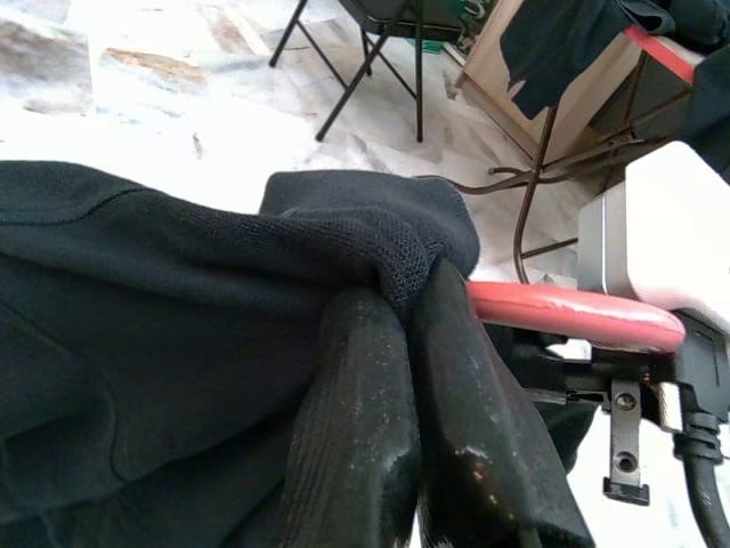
Operator: What depth would a depth sensor at the camera report for the spot at pixel (420, 285)? Use meters. Number only.
Robot: 0.068
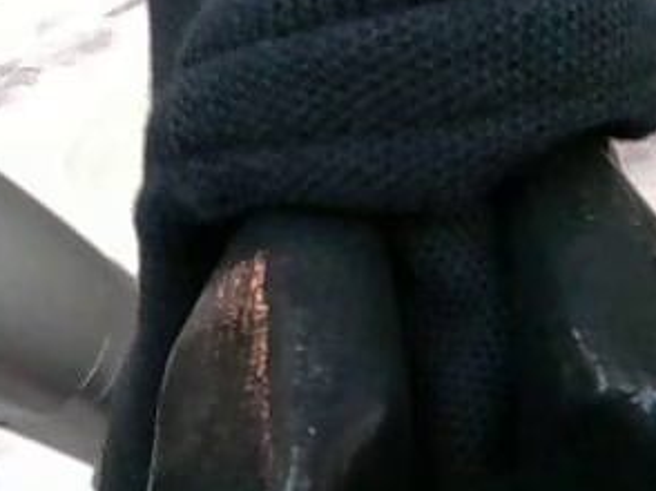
Operator: What depth would a depth sensor at the camera report for the spot at pixel (641, 76)? Use meters. Number only.
Robot: 0.073
